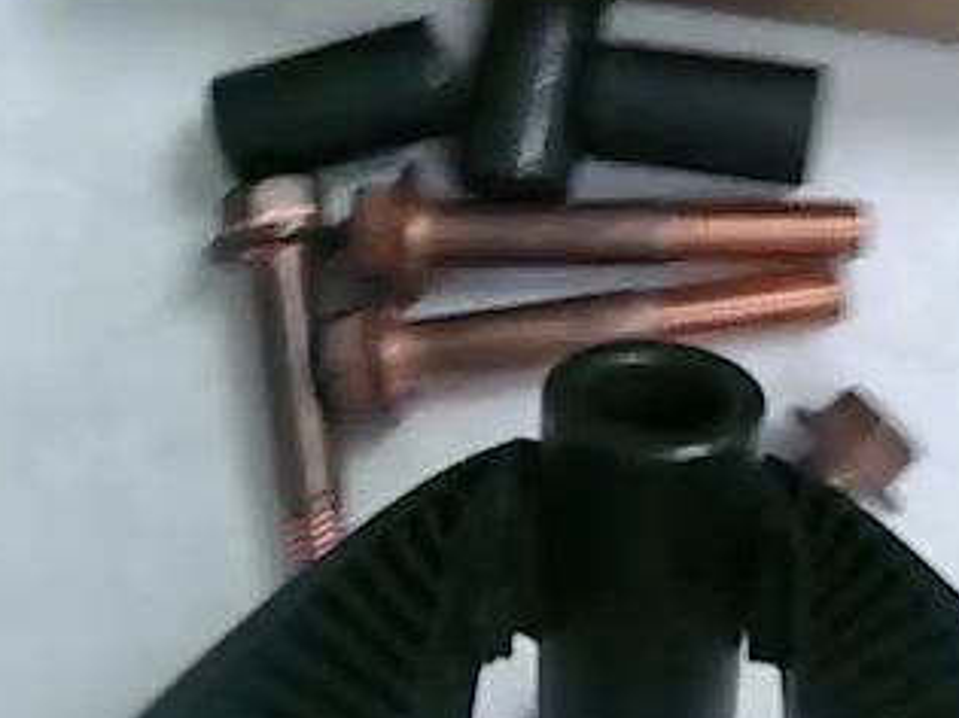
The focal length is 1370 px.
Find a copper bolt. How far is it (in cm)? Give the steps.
Location: (269, 226)
Opposite edges: (262, 181), (288, 549)
Size in the image = √((288 − 262)² + (549 − 181)²) = 369 px
True size ≈ 5.6 cm
Distance from the camera = focal length × true size / size in the image = 1370 × 5.6 / 369 = 20.8 cm
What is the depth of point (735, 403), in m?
0.125
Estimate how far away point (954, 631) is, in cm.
10.6
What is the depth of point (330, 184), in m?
0.221
